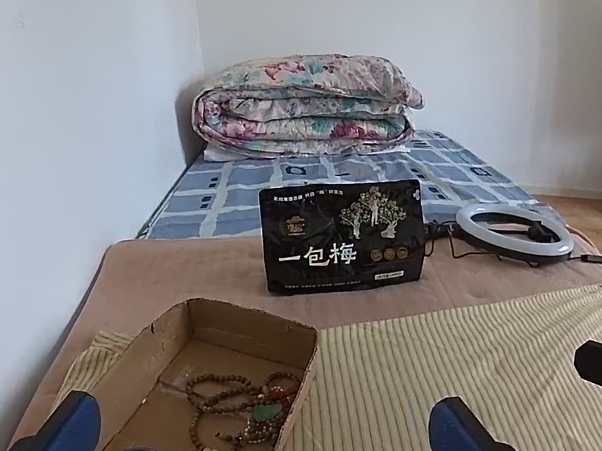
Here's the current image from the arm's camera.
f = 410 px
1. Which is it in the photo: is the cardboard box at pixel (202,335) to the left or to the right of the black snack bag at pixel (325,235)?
Left
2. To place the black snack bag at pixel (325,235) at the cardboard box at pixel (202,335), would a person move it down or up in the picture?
Down
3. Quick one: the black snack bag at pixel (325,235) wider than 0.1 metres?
Yes
